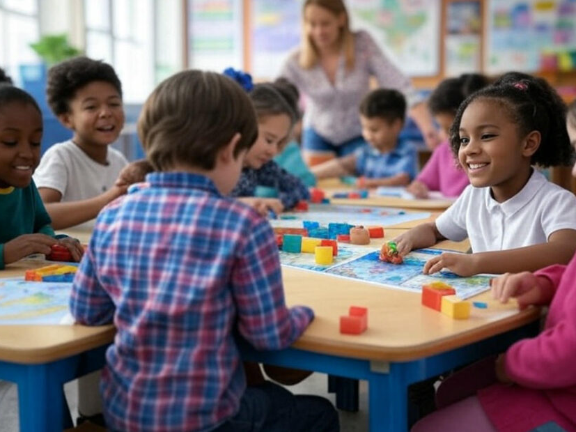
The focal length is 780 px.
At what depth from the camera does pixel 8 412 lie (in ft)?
8.44

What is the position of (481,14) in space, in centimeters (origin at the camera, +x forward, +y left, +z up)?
(762, -188, 196)

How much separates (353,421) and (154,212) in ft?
4.92

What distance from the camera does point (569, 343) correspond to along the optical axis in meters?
1.23

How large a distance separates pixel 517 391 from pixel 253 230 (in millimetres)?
557

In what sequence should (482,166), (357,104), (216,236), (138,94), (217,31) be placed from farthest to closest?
(217,31), (138,94), (357,104), (482,166), (216,236)

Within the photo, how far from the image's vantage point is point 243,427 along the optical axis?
4.18ft

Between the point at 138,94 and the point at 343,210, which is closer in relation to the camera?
the point at 343,210

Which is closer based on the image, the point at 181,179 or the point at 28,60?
the point at 181,179

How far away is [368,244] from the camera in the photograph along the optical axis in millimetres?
2063

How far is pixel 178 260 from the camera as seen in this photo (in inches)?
47.8

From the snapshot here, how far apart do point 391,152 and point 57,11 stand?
2555mm

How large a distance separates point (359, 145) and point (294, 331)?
3.11 metres

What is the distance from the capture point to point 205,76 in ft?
4.34

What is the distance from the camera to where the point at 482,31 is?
25.1ft

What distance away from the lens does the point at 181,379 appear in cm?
118

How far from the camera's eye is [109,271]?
1261mm

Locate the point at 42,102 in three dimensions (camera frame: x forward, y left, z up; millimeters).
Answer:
(3858, 1212, 558)

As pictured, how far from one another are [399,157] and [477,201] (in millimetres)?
1948

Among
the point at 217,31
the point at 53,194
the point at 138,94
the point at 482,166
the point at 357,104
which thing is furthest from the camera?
the point at 217,31

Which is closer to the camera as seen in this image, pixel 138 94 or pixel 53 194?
pixel 53 194

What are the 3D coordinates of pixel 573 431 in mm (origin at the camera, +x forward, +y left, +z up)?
(1306, -476, -360)

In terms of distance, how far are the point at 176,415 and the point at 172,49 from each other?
6911 millimetres
